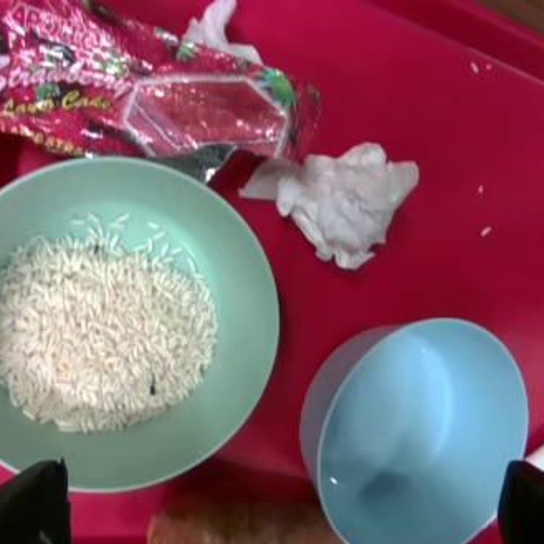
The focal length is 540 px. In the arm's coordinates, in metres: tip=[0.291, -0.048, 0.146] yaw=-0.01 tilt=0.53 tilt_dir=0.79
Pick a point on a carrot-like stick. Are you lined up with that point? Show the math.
Carrot-like stick: pixel (215, 536)
Where the gripper would land: (160, 351)
Offset right in the image ~ 0.019 m
Offset up in the image ~ -0.077 m
Image right, in the arm's axes = (cos(yaw), sin(yaw)) = (cos(-0.01), sin(-0.01)) = (1.000, -0.010)
Image up, in the arm's axes = (-sin(yaw), cos(yaw)) = (0.010, 1.000)
Move = offset right * image right + offset up * image up = 0.019 * (1.000, -0.010) + (-0.077) * (0.010, 1.000) = (0.018, -0.077) m
New position = tip + move = (0.291, -0.048) + (0.018, -0.077) = (0.309, -0.125) m
Length of the move = sqrt(0.018**2 + (-0.077)**2) = 0.079 m
Lined up (within 0.02 m)? 0.079 >= 0.02, so no
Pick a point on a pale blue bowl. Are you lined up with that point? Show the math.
Pale blue bowl: pixel (414, 412)
Where the gripper would land: (160, 351)
Offset right in the image ~ 0.140 m
Offset up in the image ~ -0.046 m
Image right, in the arm's axes = (cos(yaw), sin(yaw)) = (cos(-0.01), sin(-0.01)) = (1.000, -0.010)
Image up, in the arm's axes = (-sin(yaw), cos(yaw)) = (0.010, 1.000)
Move = offset right * image right + offset up * image up = 0.140 * (1.000, -0.010) + (-0.046) * (0.010, 1.000) = (0.140, -0.047) m
New position = tip + move = (0.291, -0.048) + (0.140, -0.047) = (0.431, -0.095) m
Length of the move = sqrt(0.140**2 + (-0.047)**2) = 0.148 m
Lined up (within 0.02 m)? 0.148 >= 0.02, so no
